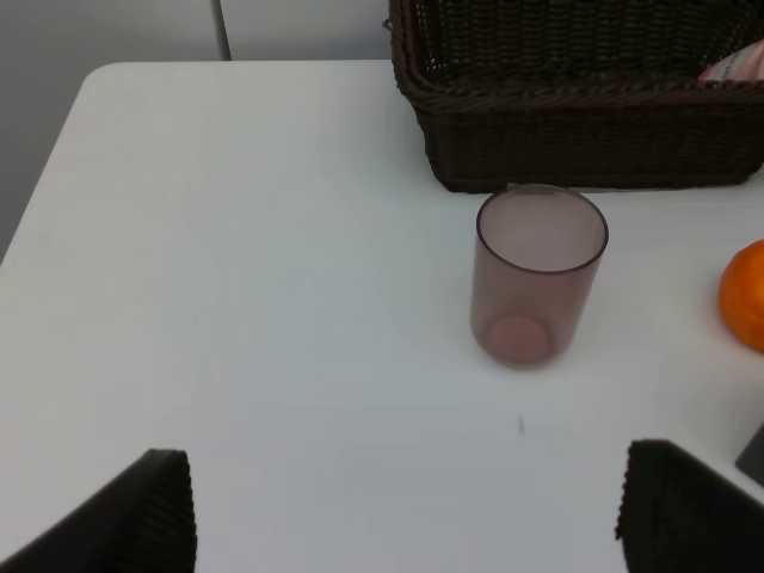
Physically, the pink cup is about 108 mm in length.
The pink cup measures 64 mm across.
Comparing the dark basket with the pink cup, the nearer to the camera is the pink cup.
